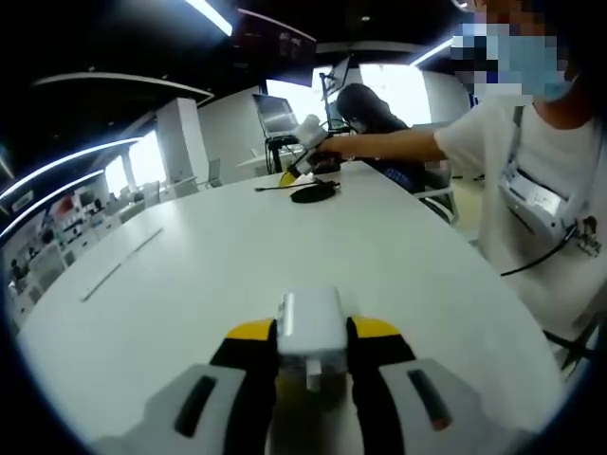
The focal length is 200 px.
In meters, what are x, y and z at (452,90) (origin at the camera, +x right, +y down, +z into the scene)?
(3.854, -3.620, 3.314)

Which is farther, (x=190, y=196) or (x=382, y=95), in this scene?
(x=382, y=95)

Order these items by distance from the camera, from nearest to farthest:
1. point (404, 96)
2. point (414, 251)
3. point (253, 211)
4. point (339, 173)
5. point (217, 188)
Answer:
point (414, 251) → point (253, 211) → point (339, 173) → point (217, 188) → point (404, 96)

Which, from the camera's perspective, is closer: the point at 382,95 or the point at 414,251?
the point at 414,251

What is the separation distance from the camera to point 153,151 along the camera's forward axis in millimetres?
4124

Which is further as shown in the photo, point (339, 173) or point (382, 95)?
point (382, 95)

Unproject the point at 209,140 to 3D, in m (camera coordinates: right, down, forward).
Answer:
(-2.645, -2.285, 4.528)

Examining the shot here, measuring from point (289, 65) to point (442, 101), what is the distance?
5.140 m

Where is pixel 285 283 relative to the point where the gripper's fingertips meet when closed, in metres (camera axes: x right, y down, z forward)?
(-0.018, 0.001, 0.050)

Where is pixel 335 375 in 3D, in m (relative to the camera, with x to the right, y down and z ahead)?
(0.015, 0.083, 0.087)

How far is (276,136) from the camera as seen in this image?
800mm

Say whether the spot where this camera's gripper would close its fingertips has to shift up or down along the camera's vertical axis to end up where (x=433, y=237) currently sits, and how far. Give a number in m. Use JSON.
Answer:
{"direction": "up", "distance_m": 0.038}

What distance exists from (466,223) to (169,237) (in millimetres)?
2276

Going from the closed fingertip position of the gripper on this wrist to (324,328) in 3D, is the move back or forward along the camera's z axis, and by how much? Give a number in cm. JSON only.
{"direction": "back", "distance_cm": 4.1}

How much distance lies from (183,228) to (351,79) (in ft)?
16.531

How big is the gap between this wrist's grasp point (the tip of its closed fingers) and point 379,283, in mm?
66

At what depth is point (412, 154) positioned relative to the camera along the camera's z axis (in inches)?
16.11

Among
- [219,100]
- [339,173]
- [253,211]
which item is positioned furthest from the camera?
[219,100]

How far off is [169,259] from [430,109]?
18.729ft

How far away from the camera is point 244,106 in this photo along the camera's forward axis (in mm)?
4211

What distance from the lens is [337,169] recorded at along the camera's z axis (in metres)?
0.608

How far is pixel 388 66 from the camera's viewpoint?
3.460 m

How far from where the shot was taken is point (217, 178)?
319.1cm

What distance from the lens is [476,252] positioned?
145 millimetres

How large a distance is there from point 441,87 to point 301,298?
604.6cm

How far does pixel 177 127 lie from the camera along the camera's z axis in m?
3.174
